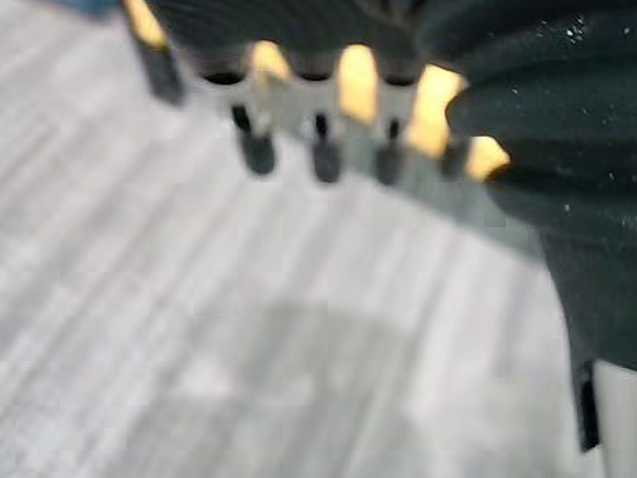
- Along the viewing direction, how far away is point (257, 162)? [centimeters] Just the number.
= 17
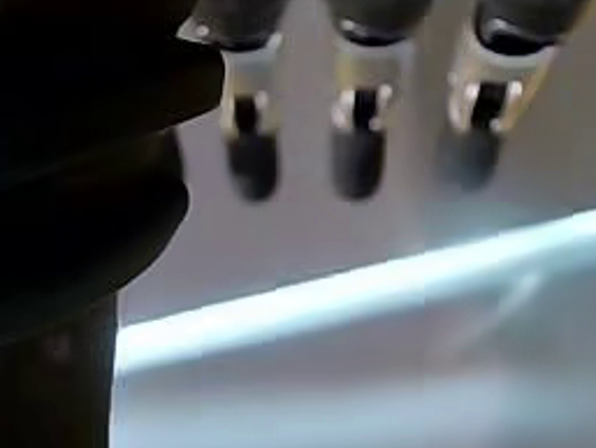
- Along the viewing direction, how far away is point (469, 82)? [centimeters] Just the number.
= 17
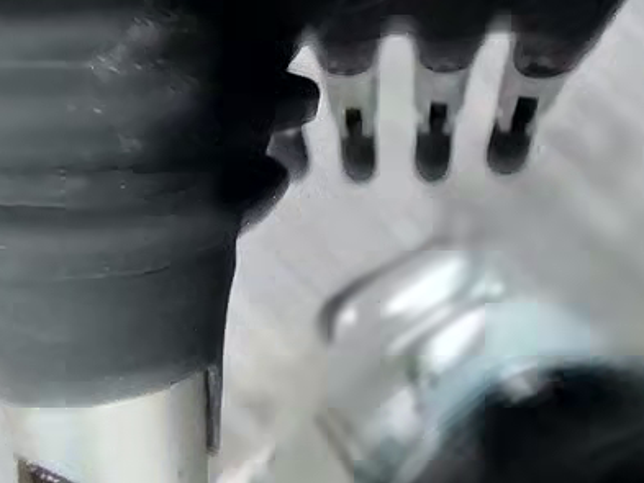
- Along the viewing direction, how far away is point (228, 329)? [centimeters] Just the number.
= 65
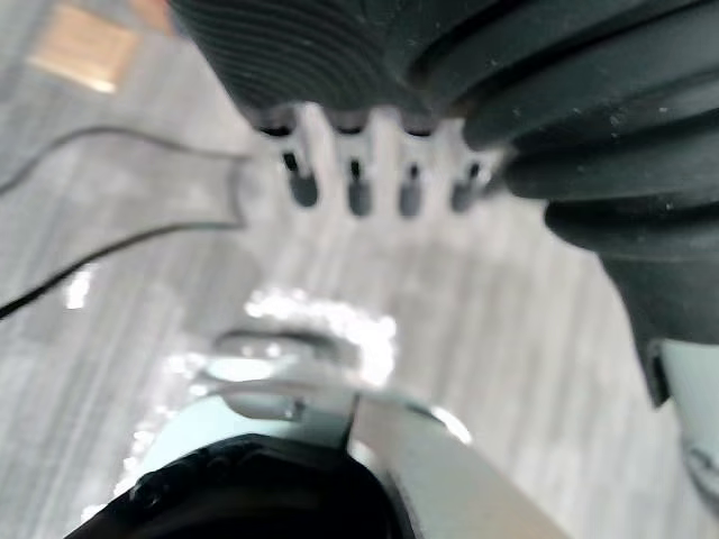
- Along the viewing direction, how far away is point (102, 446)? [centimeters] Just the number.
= 50
